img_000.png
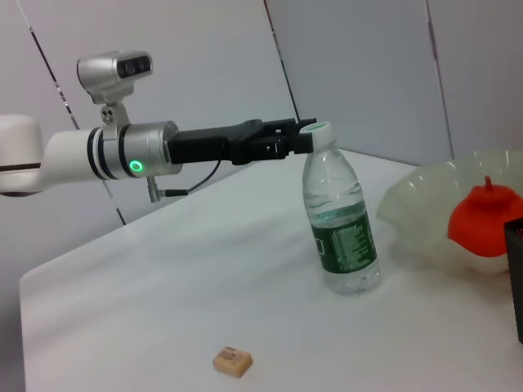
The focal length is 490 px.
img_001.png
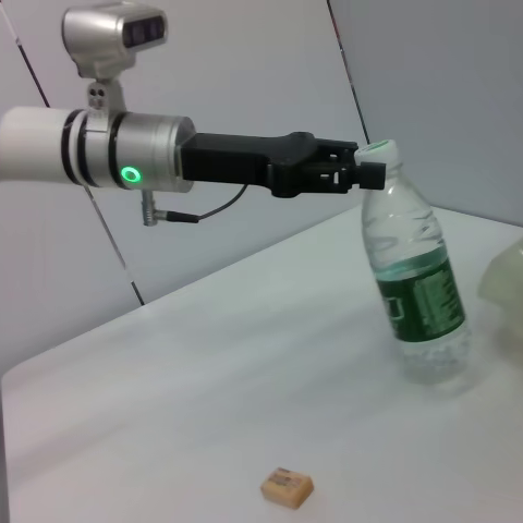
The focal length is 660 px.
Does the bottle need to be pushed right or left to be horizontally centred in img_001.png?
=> left
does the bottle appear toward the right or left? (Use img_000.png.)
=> right
